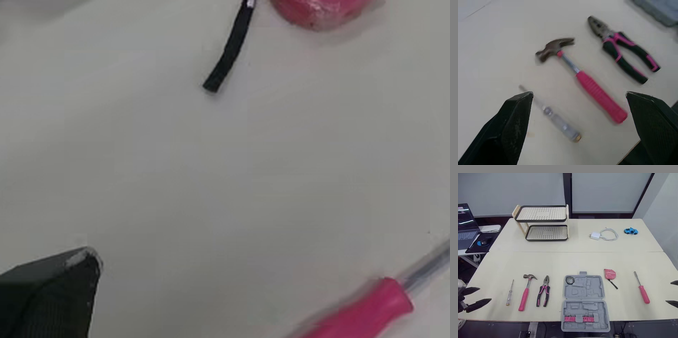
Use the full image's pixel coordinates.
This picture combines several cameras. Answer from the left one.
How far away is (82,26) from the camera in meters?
0.250

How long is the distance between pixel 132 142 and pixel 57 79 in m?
0.041

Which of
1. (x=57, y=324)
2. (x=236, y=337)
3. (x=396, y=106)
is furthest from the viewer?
(x=396, y=106)

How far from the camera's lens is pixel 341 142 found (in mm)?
255

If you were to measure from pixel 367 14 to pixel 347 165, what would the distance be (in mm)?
75

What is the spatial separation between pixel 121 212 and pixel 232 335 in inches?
2.71

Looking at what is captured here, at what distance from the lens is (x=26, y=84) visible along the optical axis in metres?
0.241

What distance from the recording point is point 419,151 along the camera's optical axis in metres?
0.258

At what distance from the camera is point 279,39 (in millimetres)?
262

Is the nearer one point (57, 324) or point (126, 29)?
point (57, 324)

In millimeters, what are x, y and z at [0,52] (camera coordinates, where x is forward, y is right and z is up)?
(242, -94, 49)

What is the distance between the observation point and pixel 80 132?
239 millimetres

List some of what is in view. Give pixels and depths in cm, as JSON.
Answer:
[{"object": "pink driver", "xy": [362, 331], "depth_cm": 22.3}]

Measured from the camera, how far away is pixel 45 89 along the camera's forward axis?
24.1cm

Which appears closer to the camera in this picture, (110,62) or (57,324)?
(57,324)

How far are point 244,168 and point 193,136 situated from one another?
0.026 meters

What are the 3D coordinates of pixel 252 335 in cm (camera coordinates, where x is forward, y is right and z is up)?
(23.0, 1.1, -7.0)

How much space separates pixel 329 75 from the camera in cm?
26.1
